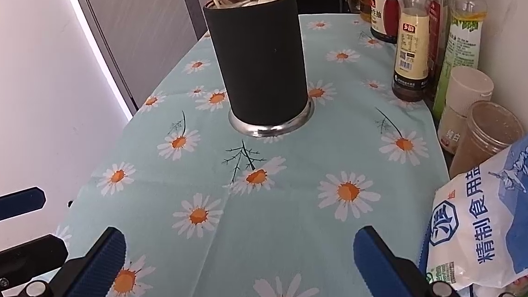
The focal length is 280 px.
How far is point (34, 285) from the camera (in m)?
0.063
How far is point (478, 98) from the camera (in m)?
0.194
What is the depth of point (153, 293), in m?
0.231
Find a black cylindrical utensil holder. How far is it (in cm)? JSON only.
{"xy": [257, 40], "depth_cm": 27.8}
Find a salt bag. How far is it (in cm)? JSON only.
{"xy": [475, 213], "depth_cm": 15.5}
